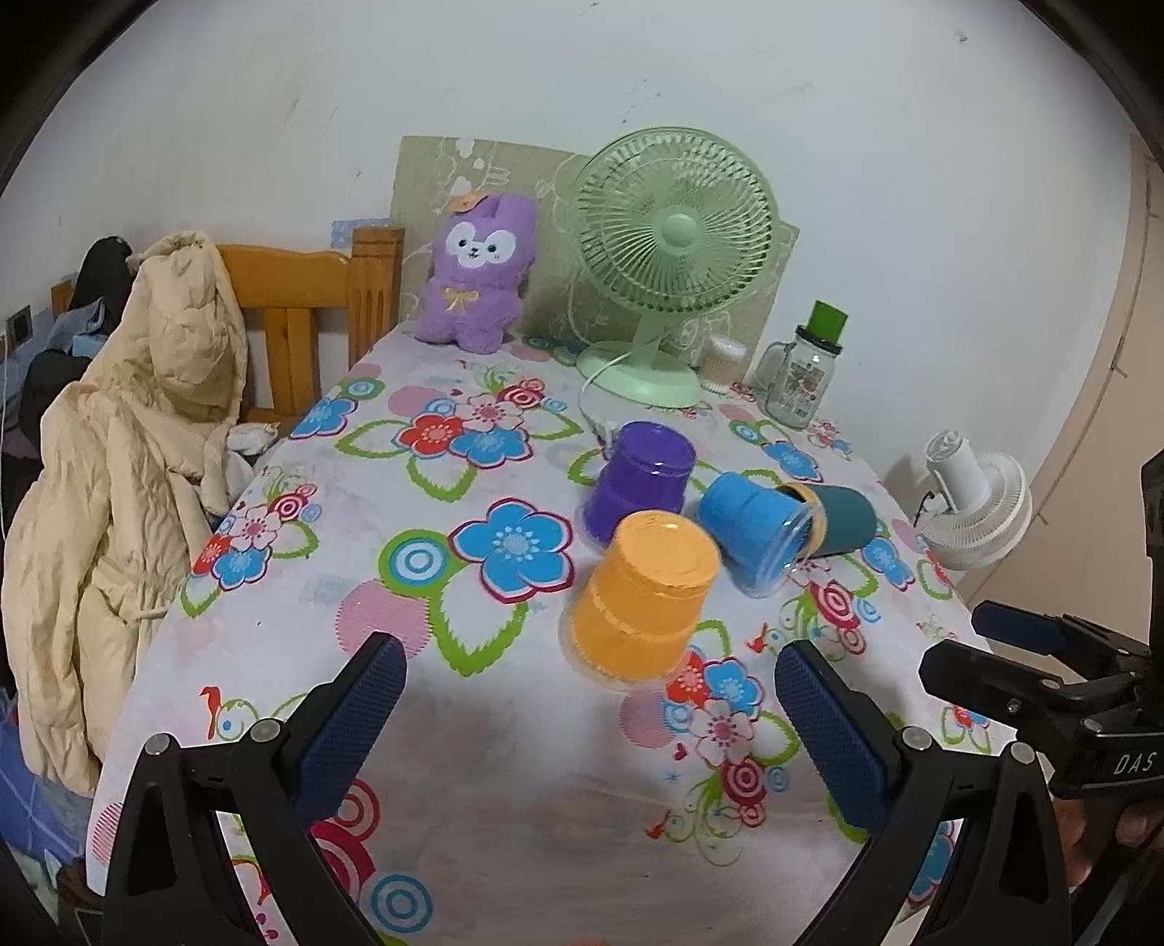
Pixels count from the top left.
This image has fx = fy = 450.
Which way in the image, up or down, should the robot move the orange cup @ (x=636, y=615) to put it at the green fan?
up
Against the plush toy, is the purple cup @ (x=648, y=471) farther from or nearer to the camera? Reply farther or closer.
closer
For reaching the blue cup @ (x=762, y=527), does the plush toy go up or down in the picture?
down
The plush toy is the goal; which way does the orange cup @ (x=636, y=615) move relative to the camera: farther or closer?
farther
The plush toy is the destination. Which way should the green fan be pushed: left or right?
left
